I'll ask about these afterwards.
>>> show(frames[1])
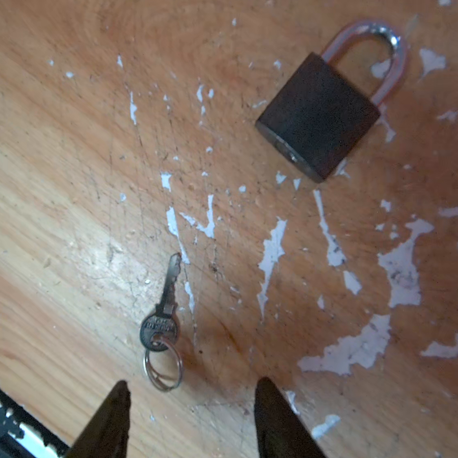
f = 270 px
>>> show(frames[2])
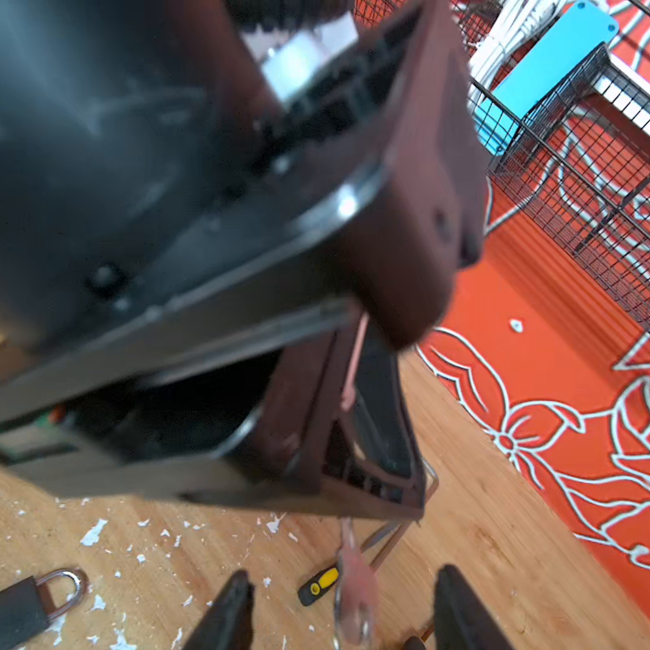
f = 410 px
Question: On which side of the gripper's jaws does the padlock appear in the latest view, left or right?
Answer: left

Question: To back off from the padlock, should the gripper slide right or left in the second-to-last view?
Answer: left

